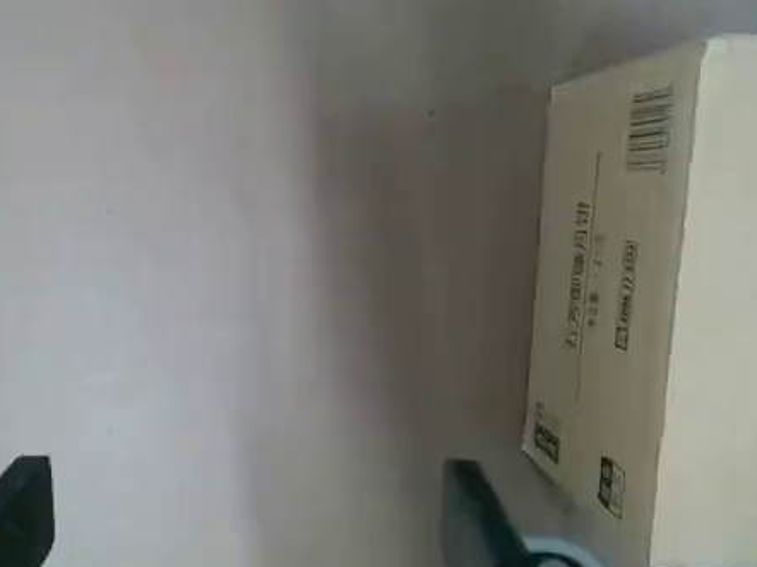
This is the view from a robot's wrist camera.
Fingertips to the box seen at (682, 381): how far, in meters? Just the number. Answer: 0.370
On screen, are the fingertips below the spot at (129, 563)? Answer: no
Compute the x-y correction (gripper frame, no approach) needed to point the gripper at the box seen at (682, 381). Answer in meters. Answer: right: 0.254, down: 0.063
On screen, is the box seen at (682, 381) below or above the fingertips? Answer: above
